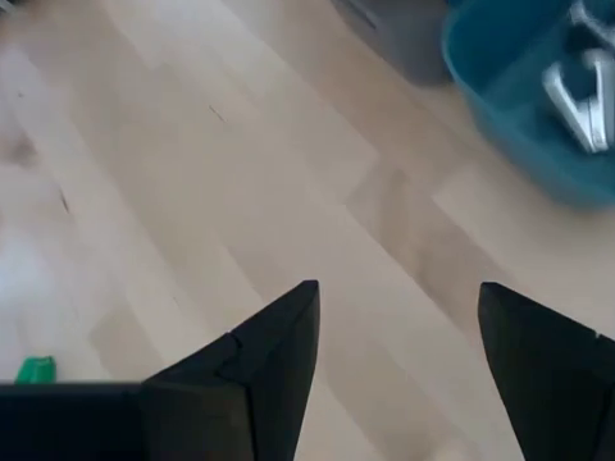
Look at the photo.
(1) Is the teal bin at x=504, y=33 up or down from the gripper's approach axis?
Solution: Up.
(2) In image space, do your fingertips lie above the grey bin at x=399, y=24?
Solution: No.
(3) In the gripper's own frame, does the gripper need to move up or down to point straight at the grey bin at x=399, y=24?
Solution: Up.
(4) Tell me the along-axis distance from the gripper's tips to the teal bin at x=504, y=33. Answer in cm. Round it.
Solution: 20 cm.
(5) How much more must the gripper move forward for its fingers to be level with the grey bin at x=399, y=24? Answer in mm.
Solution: 187 mm.
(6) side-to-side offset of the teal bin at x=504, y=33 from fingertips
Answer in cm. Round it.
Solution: 8 cm right.
